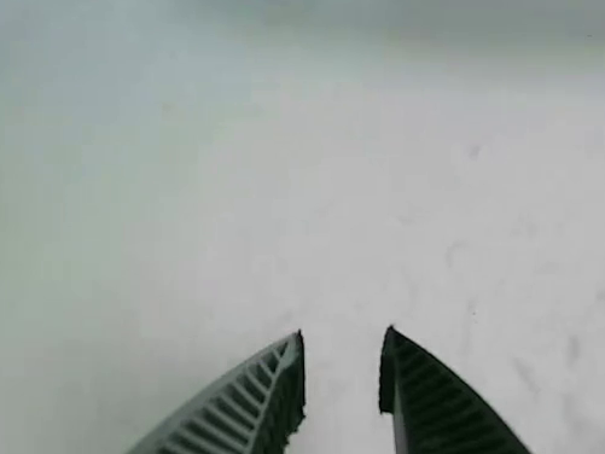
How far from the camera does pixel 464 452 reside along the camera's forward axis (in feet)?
0.298

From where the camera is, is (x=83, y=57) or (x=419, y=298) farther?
(x=83, y=57)

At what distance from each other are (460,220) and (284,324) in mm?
89

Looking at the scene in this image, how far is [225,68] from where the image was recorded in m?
0.350

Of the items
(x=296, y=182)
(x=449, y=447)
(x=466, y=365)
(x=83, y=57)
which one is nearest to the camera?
(x=449, y=447)

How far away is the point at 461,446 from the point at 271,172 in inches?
8.11

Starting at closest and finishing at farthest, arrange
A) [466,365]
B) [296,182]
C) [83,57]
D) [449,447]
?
[449,447], [466,365], [296,182], [83,57]

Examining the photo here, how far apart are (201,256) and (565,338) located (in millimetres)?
160

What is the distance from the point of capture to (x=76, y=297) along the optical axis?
10.38 inches

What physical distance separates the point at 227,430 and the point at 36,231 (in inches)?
9.54

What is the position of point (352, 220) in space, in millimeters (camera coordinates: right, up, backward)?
(23, 3, -250)

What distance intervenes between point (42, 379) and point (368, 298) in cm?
14.4

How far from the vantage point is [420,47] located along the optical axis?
0.314 m

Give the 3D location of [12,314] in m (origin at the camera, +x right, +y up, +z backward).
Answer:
(-0.138, -0.042, -0.269)

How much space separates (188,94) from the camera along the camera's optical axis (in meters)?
0.342

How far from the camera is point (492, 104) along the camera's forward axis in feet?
0.899

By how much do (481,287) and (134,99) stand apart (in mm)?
248

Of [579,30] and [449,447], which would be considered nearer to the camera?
[449,447]

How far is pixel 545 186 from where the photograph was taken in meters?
0.236

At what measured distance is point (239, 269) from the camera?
0.249 m

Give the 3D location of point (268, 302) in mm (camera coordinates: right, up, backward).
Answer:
(-14, -32, -234)

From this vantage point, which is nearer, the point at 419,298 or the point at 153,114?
the point at 419,298

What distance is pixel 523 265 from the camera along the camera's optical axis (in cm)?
21.5
